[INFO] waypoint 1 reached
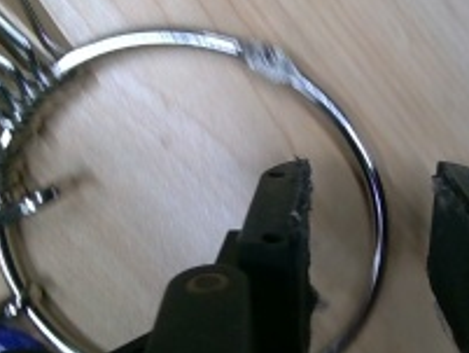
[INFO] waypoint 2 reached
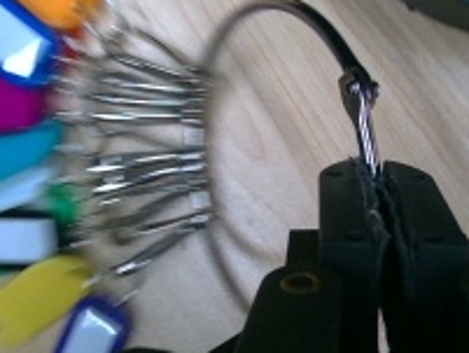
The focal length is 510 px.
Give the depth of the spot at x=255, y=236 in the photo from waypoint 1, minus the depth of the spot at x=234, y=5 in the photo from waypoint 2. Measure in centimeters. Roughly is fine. -10 centimeters
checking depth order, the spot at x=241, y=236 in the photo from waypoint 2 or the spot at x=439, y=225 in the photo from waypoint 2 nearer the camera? the spot at x=439, y=225 in the photo from waypoint 2
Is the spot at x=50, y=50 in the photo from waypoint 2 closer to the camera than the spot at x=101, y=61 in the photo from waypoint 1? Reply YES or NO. NO
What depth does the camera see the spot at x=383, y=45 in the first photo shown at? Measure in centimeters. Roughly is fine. roughly 11 centimeters
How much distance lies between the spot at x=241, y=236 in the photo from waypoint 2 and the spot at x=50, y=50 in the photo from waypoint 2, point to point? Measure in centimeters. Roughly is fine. roughly 9 centimeters
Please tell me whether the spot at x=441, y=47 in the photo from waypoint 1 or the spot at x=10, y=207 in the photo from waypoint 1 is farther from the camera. the spot at x=10, y=207 in the photo from waypoint 1
